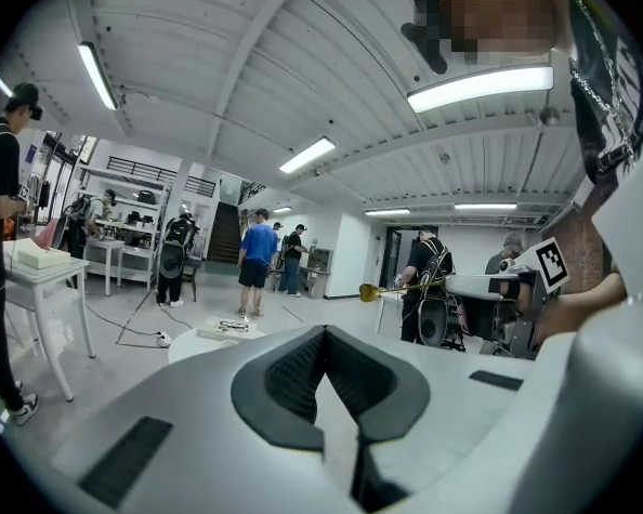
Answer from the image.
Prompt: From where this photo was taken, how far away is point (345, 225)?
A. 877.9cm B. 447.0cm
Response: B. 447.0cm

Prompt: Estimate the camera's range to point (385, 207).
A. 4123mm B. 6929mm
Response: A. 4123mm

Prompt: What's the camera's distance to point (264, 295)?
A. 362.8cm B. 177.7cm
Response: A. 362.8cm

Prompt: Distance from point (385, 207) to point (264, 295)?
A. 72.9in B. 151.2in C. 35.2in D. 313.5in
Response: B. 151.2in

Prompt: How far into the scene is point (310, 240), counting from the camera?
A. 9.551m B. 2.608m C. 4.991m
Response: C. 4.991m

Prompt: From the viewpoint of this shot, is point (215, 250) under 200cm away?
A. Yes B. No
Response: B. No

